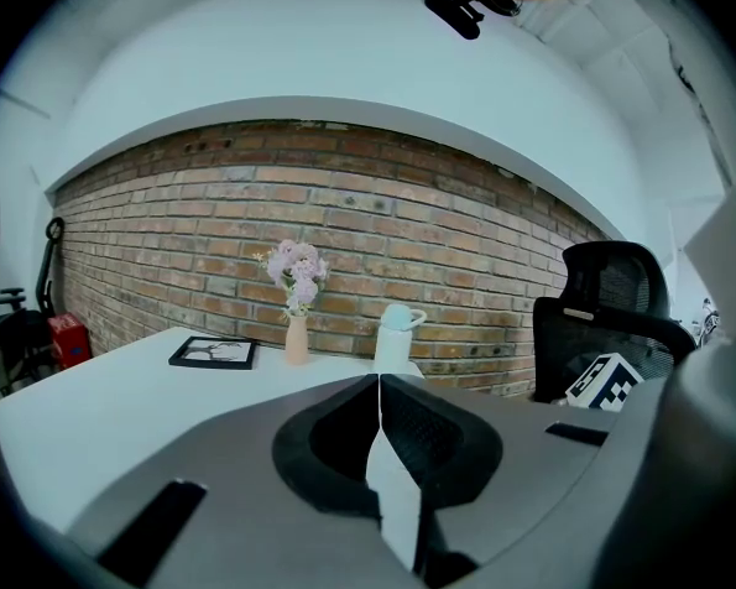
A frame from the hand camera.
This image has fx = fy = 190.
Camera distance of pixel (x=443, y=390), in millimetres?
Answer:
79 millimetres
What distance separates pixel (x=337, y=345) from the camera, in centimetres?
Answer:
53.1 centimetres
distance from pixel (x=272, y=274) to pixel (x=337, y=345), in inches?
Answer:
11.4 inches
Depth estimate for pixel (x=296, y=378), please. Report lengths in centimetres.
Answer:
38.8 centimetres
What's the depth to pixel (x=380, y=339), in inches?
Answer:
17.1 inches
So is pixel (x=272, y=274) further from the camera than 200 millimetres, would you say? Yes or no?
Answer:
yes
